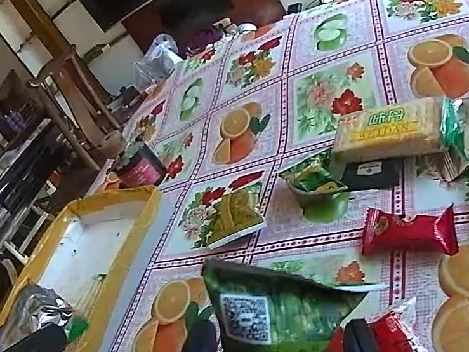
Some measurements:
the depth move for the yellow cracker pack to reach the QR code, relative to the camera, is closer
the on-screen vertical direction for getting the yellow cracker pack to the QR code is down
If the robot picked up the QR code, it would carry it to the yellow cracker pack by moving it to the right in the frame.
